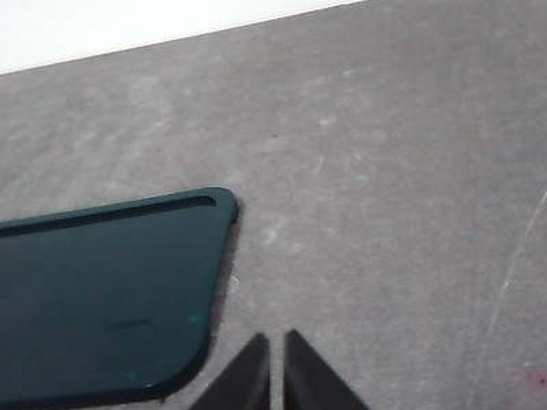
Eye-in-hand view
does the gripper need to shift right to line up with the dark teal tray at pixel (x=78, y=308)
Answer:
no
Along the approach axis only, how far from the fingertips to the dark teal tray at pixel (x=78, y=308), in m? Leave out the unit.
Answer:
0.191
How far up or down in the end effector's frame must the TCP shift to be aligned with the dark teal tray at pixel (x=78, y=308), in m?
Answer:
0.104 down
